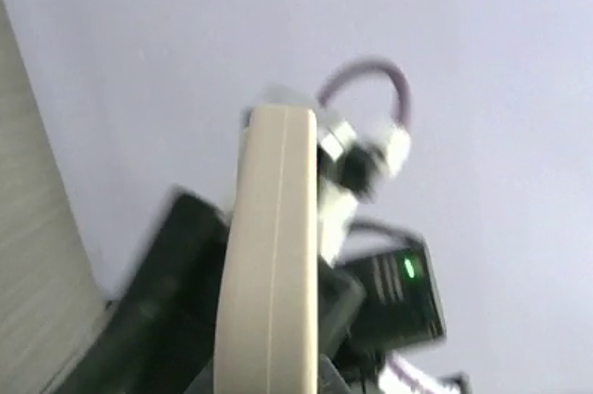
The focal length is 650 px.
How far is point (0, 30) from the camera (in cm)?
71.6
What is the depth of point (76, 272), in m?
0.802
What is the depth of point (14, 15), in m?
0.758
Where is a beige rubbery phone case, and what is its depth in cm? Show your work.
Pixel: (268, 302)
Opposite edges: (214, 369), (315, 370)
Size in pixels = sqrt((315 - 214)**2 + (370 - 369)**2) = 101 px
Physical size ~ 1.3 cm
Distance = focal length * physical size / size in pixels = 650 * 1.3 / 101 = 8.4 cm
